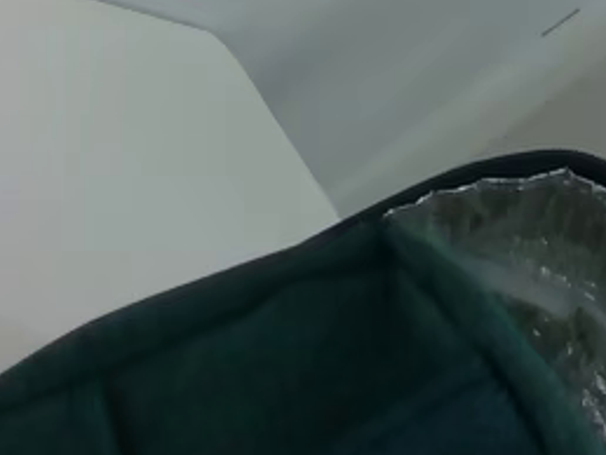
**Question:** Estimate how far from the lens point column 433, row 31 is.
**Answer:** Point column 433, row 31 sits about 41.6 in away.

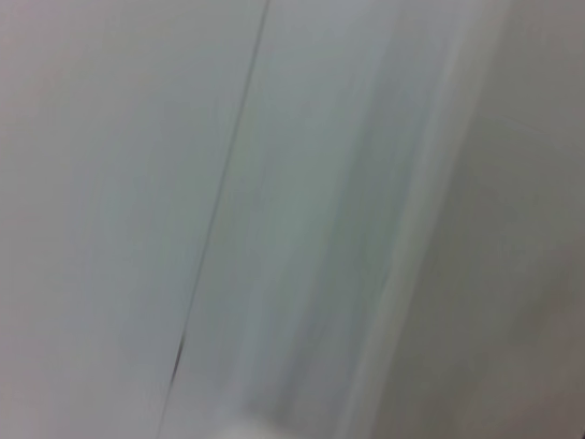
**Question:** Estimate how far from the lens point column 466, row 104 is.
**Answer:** Point column 466, row 104 sits about 54.6 in away.

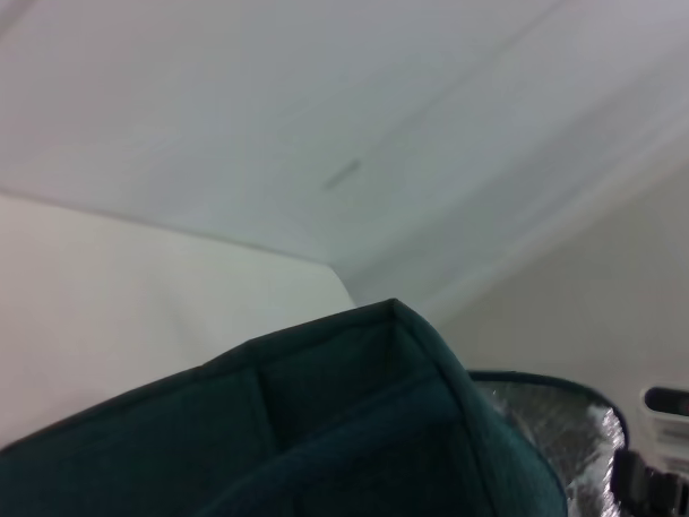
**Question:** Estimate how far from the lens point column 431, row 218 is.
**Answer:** Point column 431, row 218 sits about 36.0 in away.

